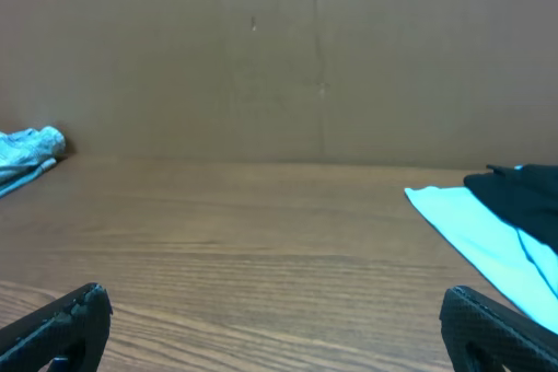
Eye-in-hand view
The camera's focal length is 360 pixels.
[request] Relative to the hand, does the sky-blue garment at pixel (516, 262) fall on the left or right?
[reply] right
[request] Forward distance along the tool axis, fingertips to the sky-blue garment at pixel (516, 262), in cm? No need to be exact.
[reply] roughly 22 centimetres
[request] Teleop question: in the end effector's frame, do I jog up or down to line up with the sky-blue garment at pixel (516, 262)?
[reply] down
